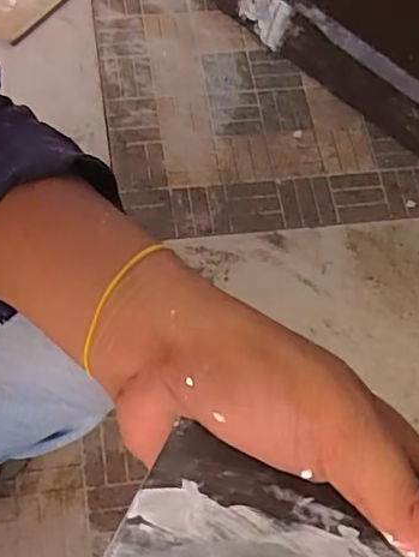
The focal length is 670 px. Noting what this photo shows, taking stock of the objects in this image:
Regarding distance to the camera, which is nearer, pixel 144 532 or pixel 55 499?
pixel 144 532

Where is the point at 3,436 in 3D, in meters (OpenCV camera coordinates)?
(-0.115, 0.088, 0.367)

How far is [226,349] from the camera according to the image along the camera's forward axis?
8.35 inches

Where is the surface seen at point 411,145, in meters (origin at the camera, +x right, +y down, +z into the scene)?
(0.251, -0.167, 0.857)

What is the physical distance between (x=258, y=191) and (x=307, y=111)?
14.8cm

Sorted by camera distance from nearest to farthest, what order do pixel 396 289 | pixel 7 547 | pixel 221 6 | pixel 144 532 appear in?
1. pixel 144 532
2. pixel 7 547
3. pixel 396 289
4. pixel 221 6

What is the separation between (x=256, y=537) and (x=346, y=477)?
0.105 ft

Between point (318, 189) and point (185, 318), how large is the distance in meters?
0.635

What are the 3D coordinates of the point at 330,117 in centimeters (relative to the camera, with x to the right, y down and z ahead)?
(15.6, -21.0, 87.9)

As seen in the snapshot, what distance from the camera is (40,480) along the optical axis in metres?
0.668

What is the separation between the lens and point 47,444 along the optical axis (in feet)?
1.290

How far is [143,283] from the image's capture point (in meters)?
0.247

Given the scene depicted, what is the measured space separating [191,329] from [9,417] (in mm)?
180

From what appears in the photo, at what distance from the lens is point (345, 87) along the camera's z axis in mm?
864

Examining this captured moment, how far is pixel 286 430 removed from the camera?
203 mm

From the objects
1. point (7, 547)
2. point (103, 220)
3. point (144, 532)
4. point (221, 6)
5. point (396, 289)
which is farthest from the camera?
point (221, 6)

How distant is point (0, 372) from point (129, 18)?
671mm

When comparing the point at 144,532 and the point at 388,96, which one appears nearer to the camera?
the point at 144,532

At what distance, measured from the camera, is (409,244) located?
2.683 feet

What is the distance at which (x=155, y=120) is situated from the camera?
84.0 centimetres

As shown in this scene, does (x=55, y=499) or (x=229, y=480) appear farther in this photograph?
(x=55, y=499)

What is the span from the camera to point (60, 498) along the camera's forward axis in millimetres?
667

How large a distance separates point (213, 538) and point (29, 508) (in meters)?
0.516
